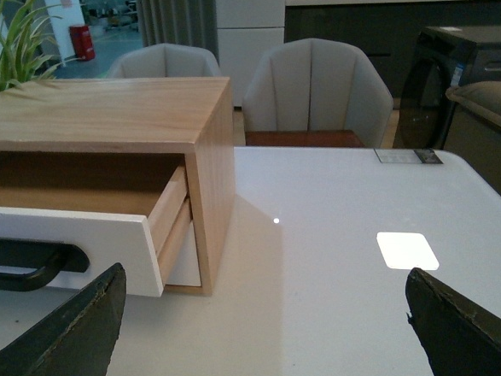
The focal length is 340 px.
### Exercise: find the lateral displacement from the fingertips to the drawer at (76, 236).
Left 5.2 inches

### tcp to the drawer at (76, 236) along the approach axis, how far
5.3 inches

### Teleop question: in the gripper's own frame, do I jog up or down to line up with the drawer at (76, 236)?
Down

